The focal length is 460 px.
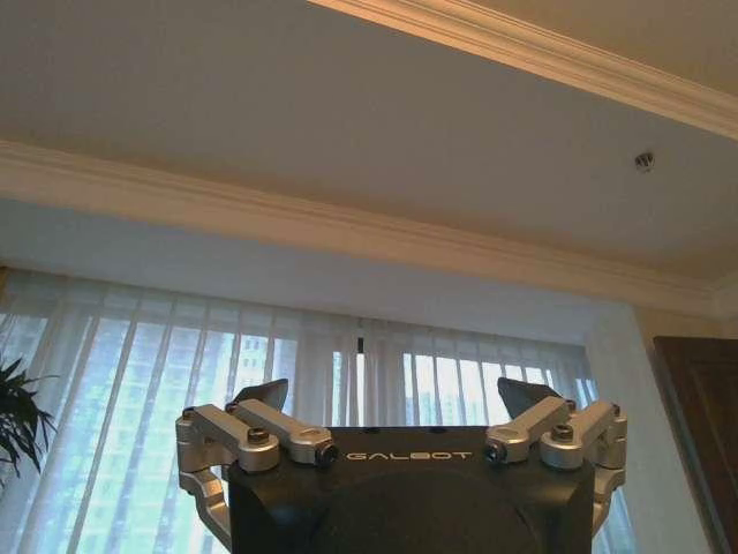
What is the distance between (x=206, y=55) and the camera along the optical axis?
1458 mm

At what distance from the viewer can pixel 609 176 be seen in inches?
76.04

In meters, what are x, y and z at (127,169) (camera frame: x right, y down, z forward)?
(-1.023, -0.470, 1.894)

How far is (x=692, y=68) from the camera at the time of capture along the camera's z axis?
1665mm

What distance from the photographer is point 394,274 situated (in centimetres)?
224.6

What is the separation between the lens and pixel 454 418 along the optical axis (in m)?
2.856

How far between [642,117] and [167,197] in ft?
6.222

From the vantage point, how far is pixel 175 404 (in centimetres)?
237.2

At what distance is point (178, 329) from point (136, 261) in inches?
21.28

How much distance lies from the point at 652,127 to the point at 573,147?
276 mm

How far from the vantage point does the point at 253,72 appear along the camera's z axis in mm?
1507

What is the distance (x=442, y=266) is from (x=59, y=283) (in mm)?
2090

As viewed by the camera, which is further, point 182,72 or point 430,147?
point 430,147

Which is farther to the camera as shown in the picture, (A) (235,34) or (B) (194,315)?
(B) (194,315)

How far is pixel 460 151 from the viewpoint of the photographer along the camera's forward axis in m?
1.820

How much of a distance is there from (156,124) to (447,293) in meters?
1.572

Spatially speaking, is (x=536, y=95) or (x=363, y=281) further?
(x=363, y=281)

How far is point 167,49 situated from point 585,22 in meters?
1.373

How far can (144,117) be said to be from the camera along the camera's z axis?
1682mm

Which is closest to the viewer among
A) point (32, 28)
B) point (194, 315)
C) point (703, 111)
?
point (32, 28)

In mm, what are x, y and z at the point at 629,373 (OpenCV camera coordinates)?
(1422, 509, 2489)

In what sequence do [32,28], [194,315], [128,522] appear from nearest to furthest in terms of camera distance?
1. [32,28]
2. [128,522]
3. [194,315]

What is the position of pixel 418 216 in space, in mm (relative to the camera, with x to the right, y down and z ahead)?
(227, -316, 2215)
